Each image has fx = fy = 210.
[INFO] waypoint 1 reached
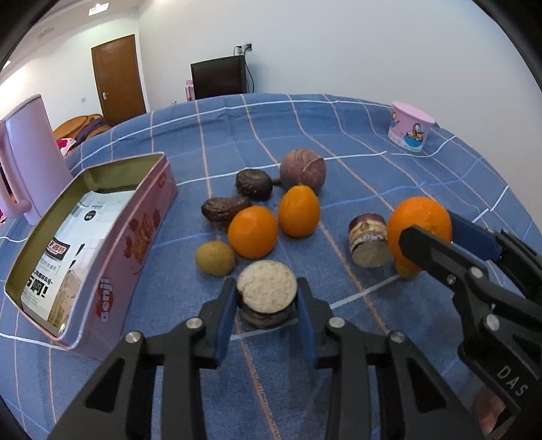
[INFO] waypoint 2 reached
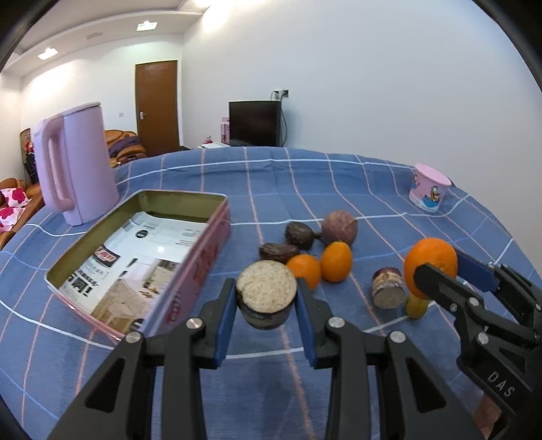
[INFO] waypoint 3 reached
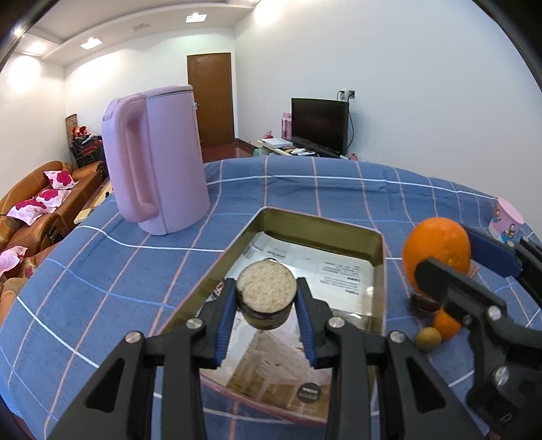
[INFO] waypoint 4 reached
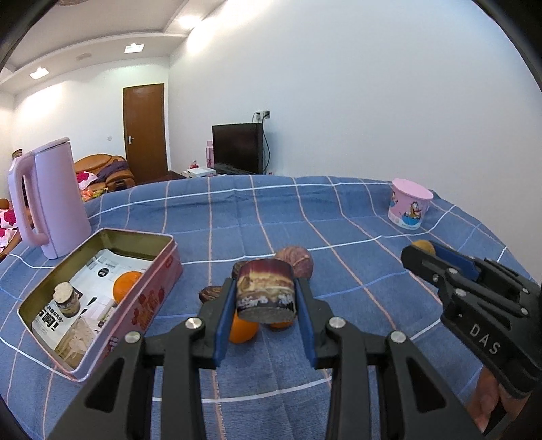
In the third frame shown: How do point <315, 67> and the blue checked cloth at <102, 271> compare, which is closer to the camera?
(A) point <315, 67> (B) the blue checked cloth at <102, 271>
B
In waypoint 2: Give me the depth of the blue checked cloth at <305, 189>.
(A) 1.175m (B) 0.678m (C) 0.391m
C
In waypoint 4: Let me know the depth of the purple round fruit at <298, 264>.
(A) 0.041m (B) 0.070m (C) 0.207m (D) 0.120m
C
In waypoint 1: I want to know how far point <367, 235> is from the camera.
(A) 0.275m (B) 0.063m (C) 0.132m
C
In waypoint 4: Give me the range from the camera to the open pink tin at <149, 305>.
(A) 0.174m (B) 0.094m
A
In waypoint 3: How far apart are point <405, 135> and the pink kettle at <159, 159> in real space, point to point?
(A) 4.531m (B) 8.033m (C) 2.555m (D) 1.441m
D
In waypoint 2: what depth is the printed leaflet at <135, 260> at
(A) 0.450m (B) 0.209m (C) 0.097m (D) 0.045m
B
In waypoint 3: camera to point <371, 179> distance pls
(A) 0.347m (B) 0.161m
A
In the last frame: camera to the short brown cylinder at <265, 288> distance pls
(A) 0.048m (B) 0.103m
B
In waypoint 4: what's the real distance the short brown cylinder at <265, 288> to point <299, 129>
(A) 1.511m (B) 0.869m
A
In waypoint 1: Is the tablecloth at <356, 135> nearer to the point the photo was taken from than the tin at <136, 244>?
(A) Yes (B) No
B
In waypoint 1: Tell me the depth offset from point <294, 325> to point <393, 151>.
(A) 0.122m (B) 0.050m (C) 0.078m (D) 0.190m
D
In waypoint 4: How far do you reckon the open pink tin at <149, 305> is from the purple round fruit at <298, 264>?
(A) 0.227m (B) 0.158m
B
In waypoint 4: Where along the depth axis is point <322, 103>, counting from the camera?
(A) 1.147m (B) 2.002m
A
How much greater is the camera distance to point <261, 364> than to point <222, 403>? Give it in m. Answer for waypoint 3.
0.029m.
